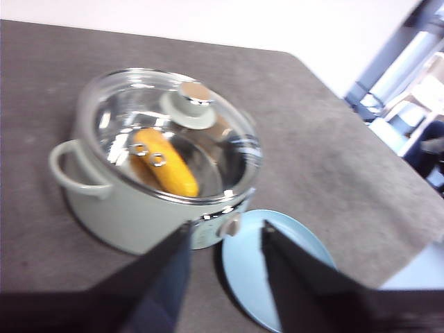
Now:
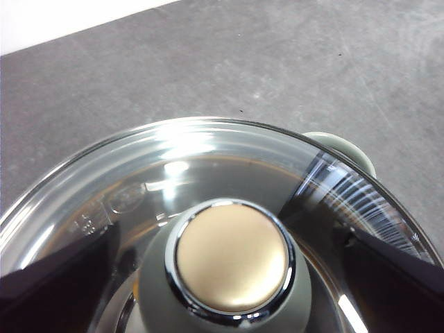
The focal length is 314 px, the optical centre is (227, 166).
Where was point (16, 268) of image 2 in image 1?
[103, 93]
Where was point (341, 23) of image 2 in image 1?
[277, 90]
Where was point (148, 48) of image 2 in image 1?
[157, 57]
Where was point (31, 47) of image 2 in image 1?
[84, 28]
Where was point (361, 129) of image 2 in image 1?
[265, 141]
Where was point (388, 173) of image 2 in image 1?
[271, 163]
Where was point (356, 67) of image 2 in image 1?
[276, 113]
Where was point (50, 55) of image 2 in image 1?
[95, 37]
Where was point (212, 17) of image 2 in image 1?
[201, 57]
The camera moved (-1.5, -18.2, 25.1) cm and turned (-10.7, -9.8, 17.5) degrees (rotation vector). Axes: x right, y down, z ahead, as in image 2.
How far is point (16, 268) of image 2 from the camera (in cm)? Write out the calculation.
Match in image 1: (103, 93)
Lens distortion: small
With the camera's turn undone = (103, 93) rotated by (10.7, 9.8, -17.5) degrees = (132, 68)
Parallax in y = 68 − 268 = -200 px
Pixels from centre = 68 − 166 = -98 px
Depth = (focal length × move down − pixels from centre × move ahead) / parallax = (314 × (-18.2) − (-98) × 25.1) / (-200) = (-5714.8 − (-2459.8)) / (-200) = -3255 / (-200) = 16.3 cm
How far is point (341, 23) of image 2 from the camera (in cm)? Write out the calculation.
Match in image 1: (277, 90)
Lens distortion: small
With the camera's turn undone = (277, 90) rotated by (10.7, 9.8, -17.5) degrees = (301, -1)
Parallax in x = 301 − 341 = -40 px
Pixels from centre = 301 − 227 = 74 px
Depth = (focal length × move right − pixels from centre × move ahead) / parallax = (314 × (-1.5) − 74 × 25.1) / (-40) = (-471 − 1857.4) / (-40) = -2328.4 / (-40) = 58.2 cm
